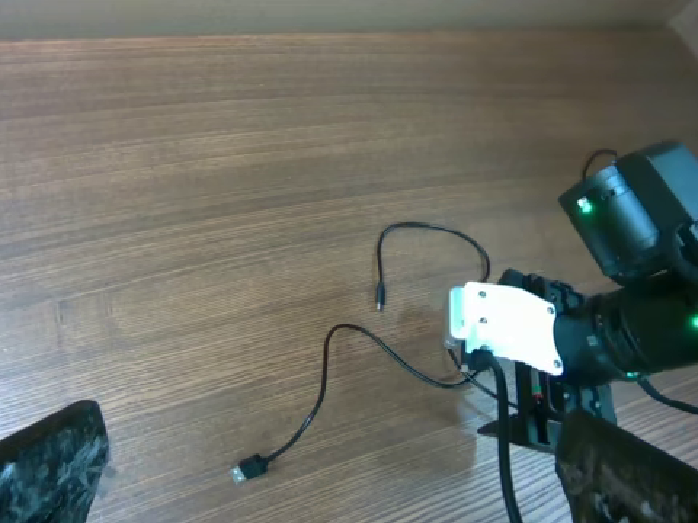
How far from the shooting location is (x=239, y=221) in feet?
1.435

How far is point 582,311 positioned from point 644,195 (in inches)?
3.45

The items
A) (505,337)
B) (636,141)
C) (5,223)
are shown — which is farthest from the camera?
(636,141)

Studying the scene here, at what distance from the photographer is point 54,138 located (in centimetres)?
42.2

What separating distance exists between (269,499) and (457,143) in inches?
16.67

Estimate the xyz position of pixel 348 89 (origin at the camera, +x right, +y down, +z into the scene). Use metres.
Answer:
(-0.001, -0.200, 0.547)

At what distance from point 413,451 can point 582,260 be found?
0.974 feet

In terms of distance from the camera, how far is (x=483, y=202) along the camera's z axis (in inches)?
20.80

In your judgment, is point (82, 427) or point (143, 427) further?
point (143, 427)

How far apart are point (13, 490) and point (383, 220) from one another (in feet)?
1.410

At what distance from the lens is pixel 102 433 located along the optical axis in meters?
0.094

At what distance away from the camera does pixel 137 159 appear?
0.437 metres

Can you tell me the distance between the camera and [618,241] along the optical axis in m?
0.273

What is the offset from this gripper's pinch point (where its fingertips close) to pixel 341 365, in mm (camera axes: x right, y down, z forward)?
(-4, 55, 310)

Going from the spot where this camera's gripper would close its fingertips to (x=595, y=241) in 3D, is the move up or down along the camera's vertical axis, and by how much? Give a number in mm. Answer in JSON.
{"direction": "up", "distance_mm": 46}

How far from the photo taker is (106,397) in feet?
1.134

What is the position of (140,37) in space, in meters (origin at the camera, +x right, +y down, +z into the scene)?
(-0.224, -0.242, 0.499)

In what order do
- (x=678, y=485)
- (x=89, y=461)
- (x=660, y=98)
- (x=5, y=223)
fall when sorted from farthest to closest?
1. (x=660, y=98)
2. (x=5, y=223)
3. (x=89, y=461)
4. (x=678, y=485)

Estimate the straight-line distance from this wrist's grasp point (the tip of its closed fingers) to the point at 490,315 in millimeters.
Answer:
247

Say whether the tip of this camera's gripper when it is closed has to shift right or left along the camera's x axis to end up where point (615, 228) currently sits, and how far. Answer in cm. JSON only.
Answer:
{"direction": "right", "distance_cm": 15.6}

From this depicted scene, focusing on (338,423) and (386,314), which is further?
(386,314)

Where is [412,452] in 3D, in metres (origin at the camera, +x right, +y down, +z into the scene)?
(0.052, 0.159, 0.390)

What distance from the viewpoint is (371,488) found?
0.369 m

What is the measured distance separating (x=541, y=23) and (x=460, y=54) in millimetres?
182

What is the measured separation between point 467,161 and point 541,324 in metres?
0.273

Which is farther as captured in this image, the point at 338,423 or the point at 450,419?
the point at 450,419

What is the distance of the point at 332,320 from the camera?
0.420m
